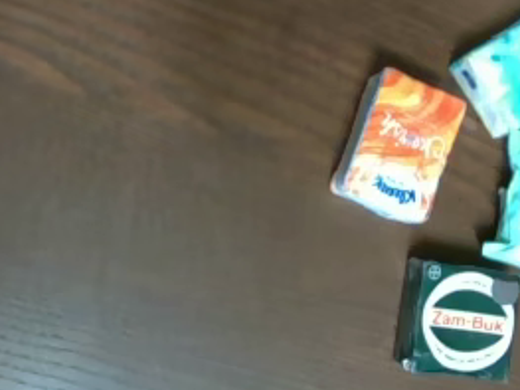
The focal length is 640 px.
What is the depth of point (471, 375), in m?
0.362
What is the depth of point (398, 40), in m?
0.382
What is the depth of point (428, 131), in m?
0.355
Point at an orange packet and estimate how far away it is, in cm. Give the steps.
Pixel: (386, 179)
Endpoints: (375, 211), (423, 83)
Size in the image = sqrt((423 - 375)^2 + (211 - 83)^2) = 137 px
True size ≈ 7.5 cm
Depth = focal length * true size / size in the image = 640 * 7.5 / 137 = 35.0 cm
